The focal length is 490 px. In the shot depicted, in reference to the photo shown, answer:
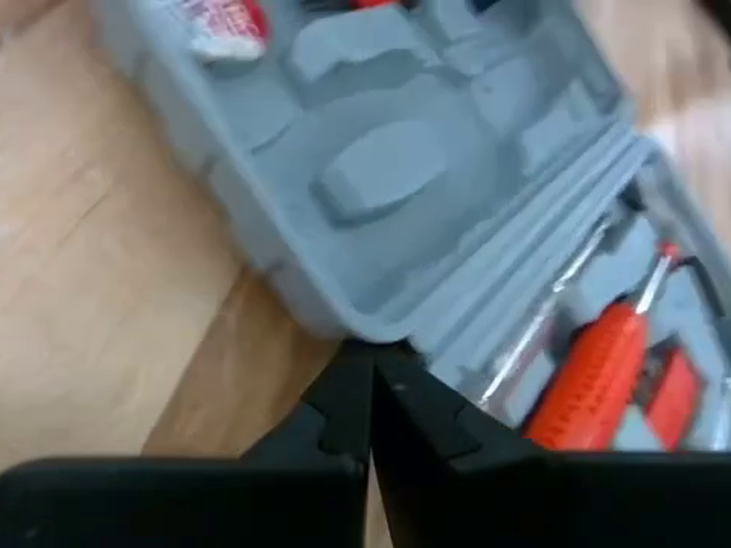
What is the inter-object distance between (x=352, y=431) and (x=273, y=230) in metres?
0.055

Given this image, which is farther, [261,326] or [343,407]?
[261,326]

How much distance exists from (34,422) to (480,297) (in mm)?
106

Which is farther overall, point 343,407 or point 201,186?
point 201,186

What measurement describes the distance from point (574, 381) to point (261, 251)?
10.1cm

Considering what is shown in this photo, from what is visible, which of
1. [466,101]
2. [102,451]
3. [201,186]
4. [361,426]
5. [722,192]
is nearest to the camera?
[361,426]

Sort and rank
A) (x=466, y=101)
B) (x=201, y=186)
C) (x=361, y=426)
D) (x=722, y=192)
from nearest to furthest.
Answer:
(x=361, y=426), (x=201, y=186), (x=466, y=101), (x=722, y=192)

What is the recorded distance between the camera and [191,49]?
108 millimetres

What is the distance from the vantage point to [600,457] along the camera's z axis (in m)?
0.039

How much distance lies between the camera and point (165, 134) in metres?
0.117

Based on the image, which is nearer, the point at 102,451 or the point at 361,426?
the point at 361,426

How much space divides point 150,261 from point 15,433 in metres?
0.042

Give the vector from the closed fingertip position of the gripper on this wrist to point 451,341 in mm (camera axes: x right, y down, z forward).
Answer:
(19, -3, 14)

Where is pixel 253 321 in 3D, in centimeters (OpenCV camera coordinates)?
(-2.7, 1.1, 11.6)

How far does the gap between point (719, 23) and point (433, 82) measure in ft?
1.482

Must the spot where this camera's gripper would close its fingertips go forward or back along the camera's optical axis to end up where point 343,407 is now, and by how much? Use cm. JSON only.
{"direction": "back", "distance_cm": 3.9}

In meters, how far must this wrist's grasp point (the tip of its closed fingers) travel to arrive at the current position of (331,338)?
0.011

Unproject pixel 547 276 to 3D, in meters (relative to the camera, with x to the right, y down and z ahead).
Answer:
(0.057, 0.001, 0.161)

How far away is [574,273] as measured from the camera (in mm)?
171

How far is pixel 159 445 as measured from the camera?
0.095m

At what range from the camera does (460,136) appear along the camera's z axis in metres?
0.172

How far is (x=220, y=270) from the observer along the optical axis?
0.376 ft

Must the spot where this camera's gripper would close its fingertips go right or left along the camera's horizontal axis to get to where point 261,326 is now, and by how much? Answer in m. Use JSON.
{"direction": "left", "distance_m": 0.027}

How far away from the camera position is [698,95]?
0.384 meters

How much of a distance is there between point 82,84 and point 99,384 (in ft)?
0.224

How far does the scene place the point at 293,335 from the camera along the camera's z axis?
121 mm

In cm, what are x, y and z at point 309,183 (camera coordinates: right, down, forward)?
(-1.5, -2.3, 12.8)
